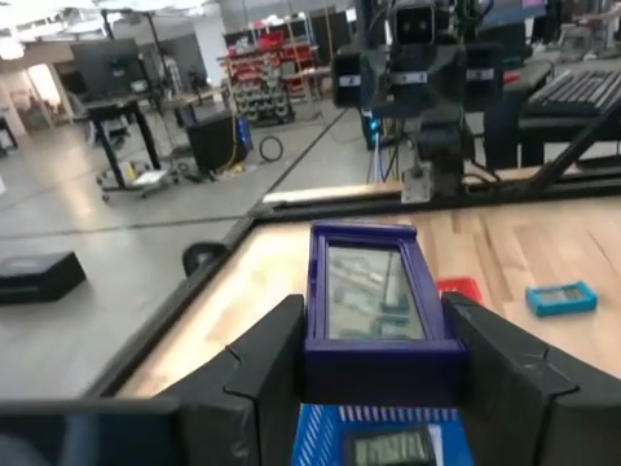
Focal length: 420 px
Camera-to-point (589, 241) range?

around 533 millimetres

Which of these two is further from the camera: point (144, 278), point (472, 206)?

point (144, 278)

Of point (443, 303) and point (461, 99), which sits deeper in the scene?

point (461, 99)

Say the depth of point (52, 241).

around 3775 millimetres

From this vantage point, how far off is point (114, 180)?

around 4924 millimetres

